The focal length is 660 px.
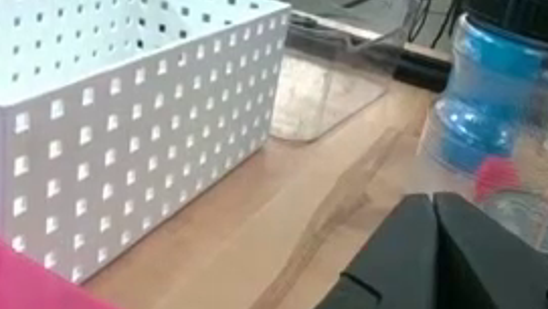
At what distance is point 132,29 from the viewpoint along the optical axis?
0.572 meters

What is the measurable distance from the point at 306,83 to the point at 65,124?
37.9 cm

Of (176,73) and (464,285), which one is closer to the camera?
(464,285)

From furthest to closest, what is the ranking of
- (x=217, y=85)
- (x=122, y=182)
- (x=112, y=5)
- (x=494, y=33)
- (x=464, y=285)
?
(x=112, y=5), (x=217, y=85), (x=122, y=182), (x=494, y=33), (x=464, y=285)

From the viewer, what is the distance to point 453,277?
8.4 cm

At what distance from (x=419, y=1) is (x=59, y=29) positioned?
886 mm

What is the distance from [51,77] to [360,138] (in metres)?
0.264

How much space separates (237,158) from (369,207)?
0.107 metres

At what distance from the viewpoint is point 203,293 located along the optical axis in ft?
1.253

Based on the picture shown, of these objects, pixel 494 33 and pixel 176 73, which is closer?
pixel 494 33

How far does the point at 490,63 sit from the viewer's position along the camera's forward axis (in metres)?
0.279

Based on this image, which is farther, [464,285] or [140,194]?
[140,194]

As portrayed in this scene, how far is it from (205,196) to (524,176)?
0.792ft

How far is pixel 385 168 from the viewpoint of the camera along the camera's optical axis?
1.830ft

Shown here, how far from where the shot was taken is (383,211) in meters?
0.493

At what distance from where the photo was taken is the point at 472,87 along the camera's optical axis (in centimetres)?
29.1

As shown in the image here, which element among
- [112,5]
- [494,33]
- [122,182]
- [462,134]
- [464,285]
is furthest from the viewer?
[112,5]

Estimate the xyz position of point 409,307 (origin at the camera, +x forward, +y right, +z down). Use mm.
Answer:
(67, 14, 16)

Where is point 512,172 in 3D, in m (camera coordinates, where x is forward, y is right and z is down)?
(0.294, 0.111, 0.009)

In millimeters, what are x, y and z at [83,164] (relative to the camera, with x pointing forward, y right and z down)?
(336, -90, 4)

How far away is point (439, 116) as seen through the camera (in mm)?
307

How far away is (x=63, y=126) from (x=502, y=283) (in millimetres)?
269

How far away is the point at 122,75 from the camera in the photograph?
0.340 meters
